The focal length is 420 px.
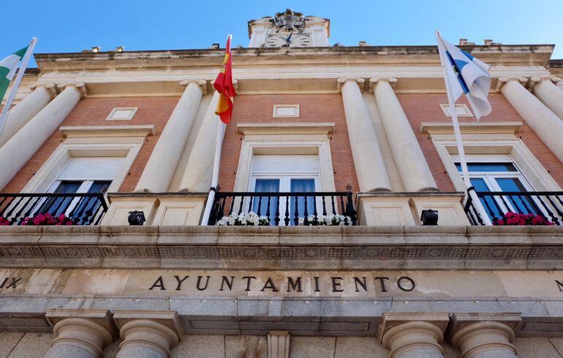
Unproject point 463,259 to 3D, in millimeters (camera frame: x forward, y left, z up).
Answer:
(6145, -2681, -1177)

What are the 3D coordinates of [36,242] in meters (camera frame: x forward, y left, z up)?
(6.27, 3.68, -0.96)

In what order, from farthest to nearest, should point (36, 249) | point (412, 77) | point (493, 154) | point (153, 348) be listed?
point (412, 77)
point (493, 154)
point (36, 249)
point (153, 348)

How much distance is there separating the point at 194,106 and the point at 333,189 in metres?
4.88

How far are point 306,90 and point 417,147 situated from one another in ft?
14.8

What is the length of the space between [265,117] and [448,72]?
466 centimetres

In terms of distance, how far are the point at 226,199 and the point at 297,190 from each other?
62.7 inches

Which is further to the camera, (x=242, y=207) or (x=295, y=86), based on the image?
(x=295, y=86)

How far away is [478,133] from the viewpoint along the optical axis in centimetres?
1041

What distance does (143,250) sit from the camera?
6277 millimetres

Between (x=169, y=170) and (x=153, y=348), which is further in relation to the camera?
(x=169, y=170)

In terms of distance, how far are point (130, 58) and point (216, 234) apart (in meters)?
9.39

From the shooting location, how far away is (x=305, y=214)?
7094 mm

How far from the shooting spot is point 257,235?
243 inches

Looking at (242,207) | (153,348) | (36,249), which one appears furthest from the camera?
(242,207)

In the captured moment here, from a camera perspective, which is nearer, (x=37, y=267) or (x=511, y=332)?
(x=511, y=332)

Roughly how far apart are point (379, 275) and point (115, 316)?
145 inches

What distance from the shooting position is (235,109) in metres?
11.7

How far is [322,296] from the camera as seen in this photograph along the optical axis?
19.1 feet

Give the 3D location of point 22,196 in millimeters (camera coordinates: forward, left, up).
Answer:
(7898, 4896, -338)

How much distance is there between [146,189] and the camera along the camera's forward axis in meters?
8.01

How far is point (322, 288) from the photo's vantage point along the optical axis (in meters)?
5.94

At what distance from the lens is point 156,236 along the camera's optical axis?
624 cm
